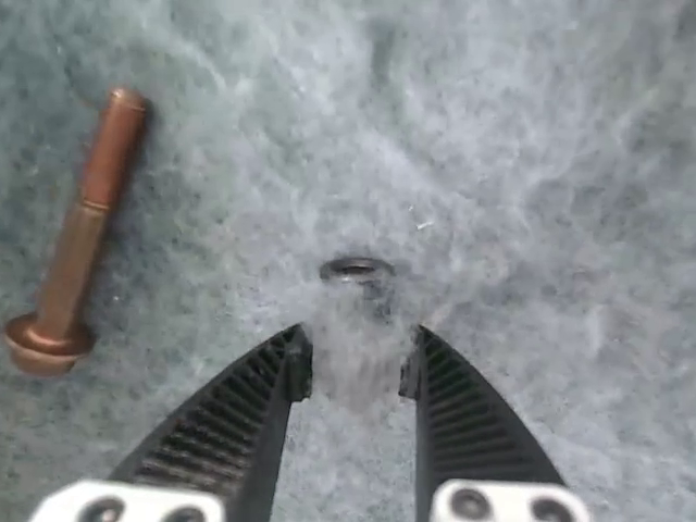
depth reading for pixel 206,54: 116 mm
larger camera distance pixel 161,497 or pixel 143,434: Pixel 143,434
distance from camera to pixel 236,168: 123 mm
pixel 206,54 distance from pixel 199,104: 12 mm
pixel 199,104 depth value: 120 mm
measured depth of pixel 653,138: 118 mm
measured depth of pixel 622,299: 131 mm
